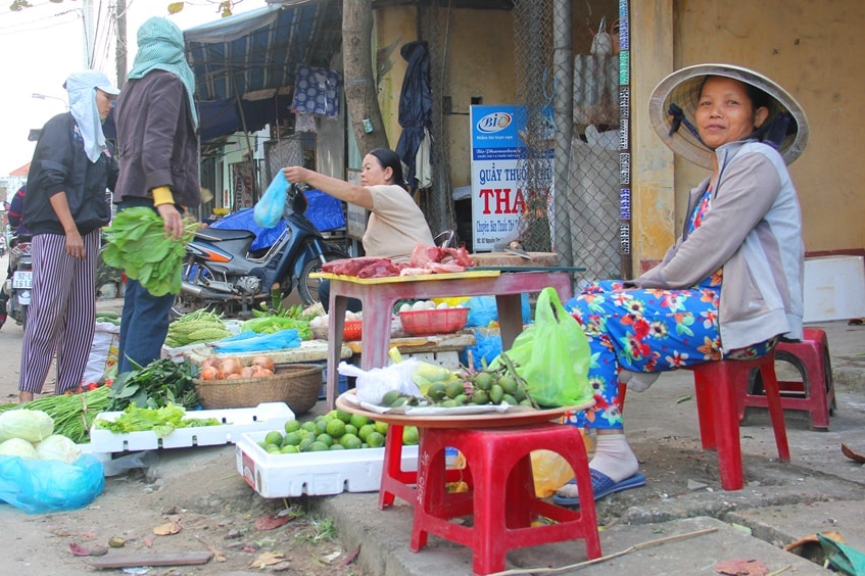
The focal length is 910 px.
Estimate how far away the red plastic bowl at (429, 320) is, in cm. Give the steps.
Endpoints: (400, 323), (467, 320)
Real span ~ 35.2 cm
Span in the image = sqrt((467 - 400)**2 + (323 - 320)**2) = 67 px
Depth = focal length * real span / span in the image = 910 * 35.2 / 67 = 478.1 cm
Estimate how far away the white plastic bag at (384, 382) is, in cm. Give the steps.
Endpoints: (337, 368), (418, 365)
Real span ~ 24.4 cm
Span in the image = sqrt((418 - 337)**2 + (368 - 365)**2) = 81 px
Depth = focal length * real span / span in the image = 910 * 24.4 / 81 = 274.1 cm
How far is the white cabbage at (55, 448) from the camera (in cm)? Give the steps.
Endpoints: (35, 446), (81, 453)
Real span ~ 21.3 cm
Span in the image = sqrt((81 - 35)**2 + (453 - 446)**2) = 47 px
Depth = focal length * real span / span in the image = 910 * 21.3 / 47 = 412.4 cm
